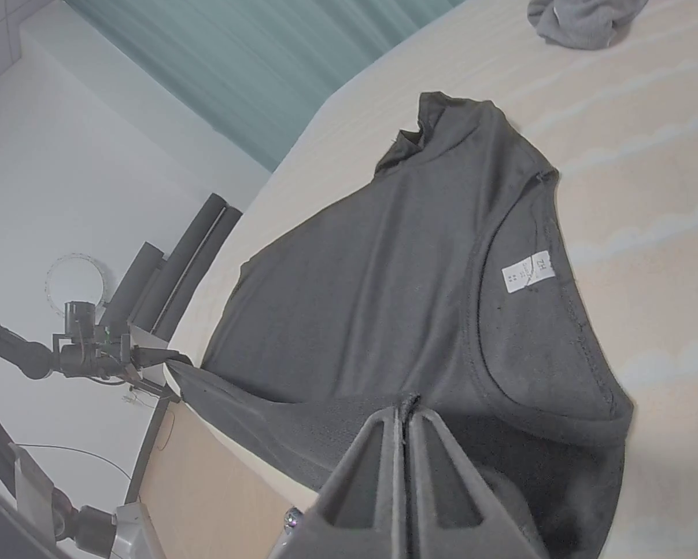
Prompt: The point at 215,298 is how far from the camera in centimetres? Return JSON.
Response: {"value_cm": 74.4}

Prompt: The point at 180,336 is how far from the camera in centimetres? Return JSON.
Response: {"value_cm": 84.7}

Prompt: The point at 283,229 is how far from the camera in centimetres? Return JSON.
Response: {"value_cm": 60.8}

